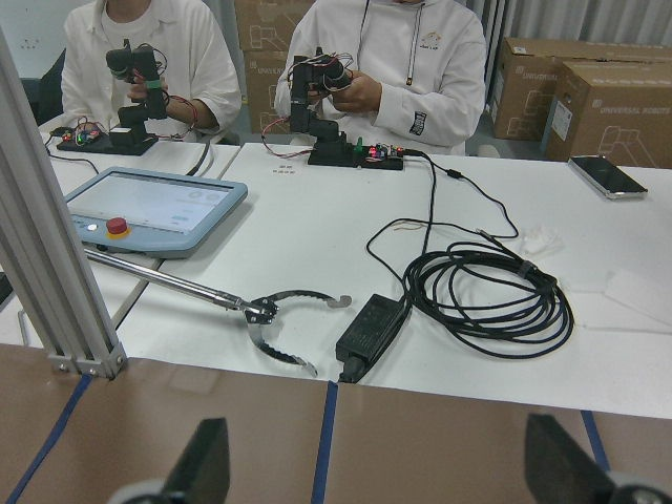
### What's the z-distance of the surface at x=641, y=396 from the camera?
562 mm.

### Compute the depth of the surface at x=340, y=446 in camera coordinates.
427 mm.

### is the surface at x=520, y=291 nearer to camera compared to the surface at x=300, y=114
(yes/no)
Yes.

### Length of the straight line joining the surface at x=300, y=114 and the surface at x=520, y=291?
560 mm.

